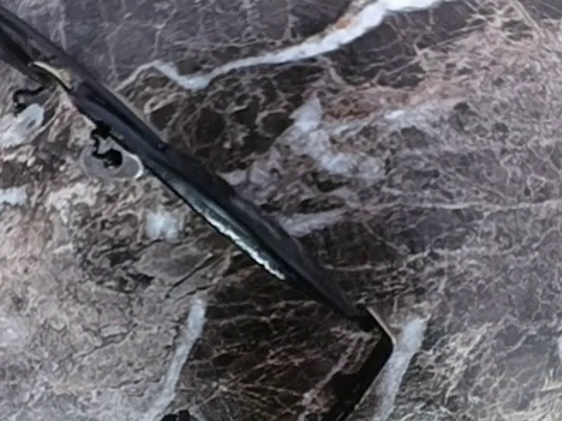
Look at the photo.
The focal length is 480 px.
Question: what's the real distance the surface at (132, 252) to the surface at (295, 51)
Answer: approx 6.4 cm

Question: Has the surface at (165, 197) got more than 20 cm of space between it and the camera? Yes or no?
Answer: No

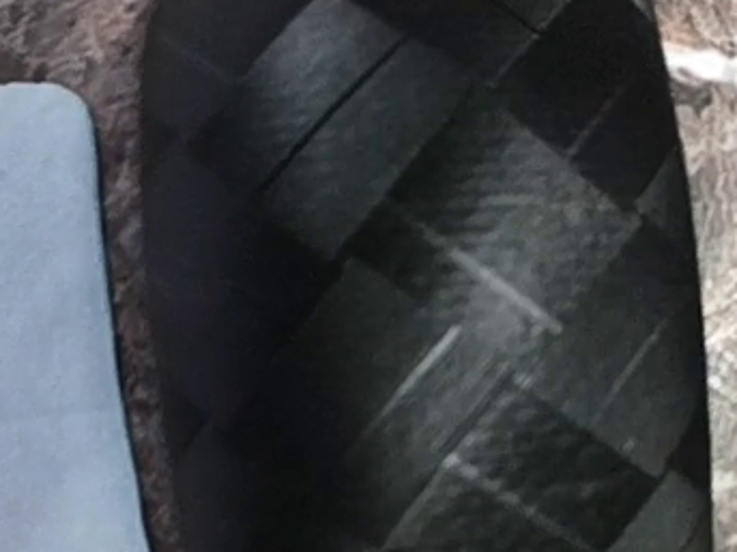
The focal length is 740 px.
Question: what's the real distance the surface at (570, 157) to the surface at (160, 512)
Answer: approx 8.3 cm

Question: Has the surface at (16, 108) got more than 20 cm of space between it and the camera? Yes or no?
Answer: No

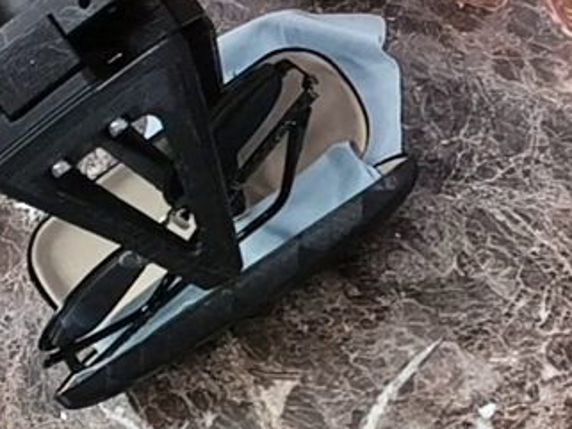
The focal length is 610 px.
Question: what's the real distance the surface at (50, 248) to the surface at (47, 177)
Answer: approx 14.1 cm

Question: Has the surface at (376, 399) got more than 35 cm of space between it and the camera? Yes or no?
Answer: No

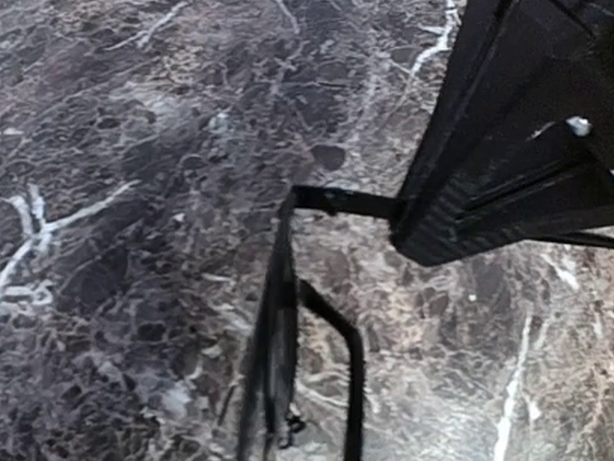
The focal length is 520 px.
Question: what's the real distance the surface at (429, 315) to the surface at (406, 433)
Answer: approx 5.3 cm

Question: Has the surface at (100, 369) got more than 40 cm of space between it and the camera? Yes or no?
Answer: No

